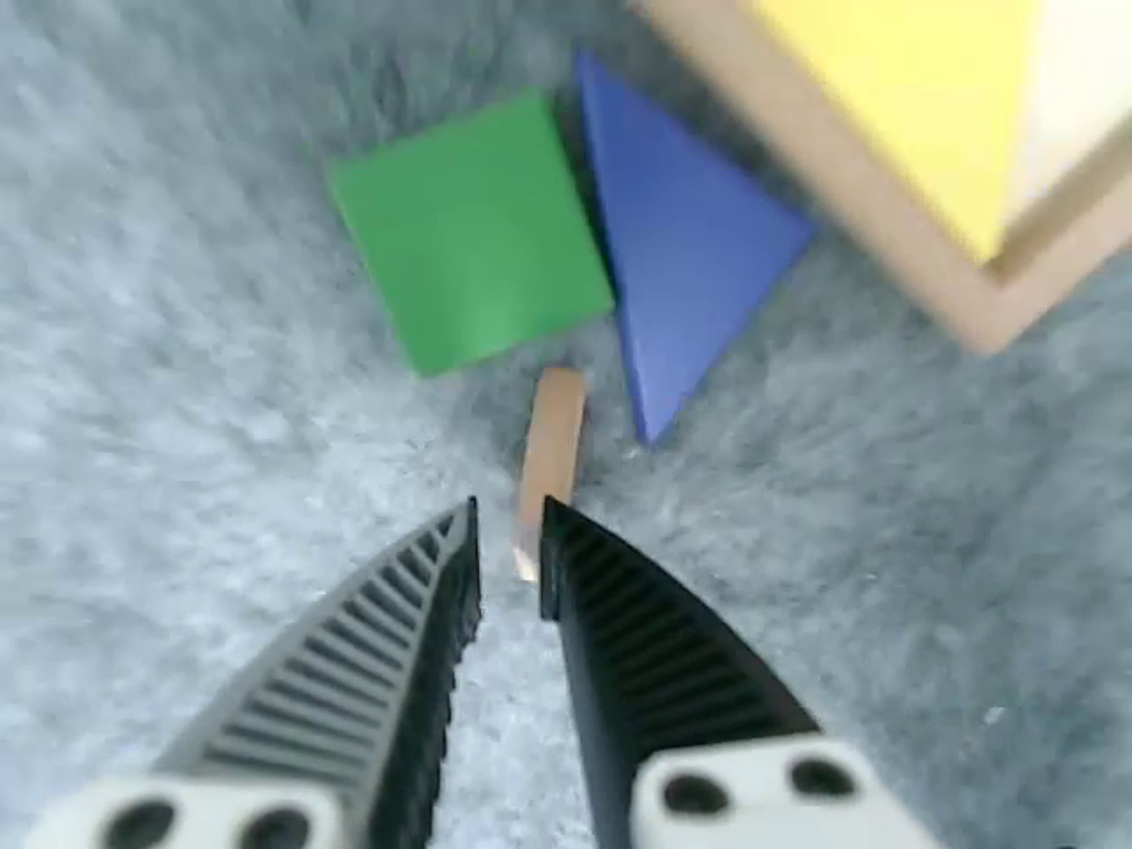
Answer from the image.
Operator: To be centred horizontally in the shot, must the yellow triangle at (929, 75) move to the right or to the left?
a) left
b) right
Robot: a
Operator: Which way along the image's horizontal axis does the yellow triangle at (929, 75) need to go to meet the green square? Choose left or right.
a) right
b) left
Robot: b
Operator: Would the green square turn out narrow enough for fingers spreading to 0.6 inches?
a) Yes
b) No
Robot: b
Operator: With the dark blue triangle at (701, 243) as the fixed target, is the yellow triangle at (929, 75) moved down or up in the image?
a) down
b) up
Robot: a
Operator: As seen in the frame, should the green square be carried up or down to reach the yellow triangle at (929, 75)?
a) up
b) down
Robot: a
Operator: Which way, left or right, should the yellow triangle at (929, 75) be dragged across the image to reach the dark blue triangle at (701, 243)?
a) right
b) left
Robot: b
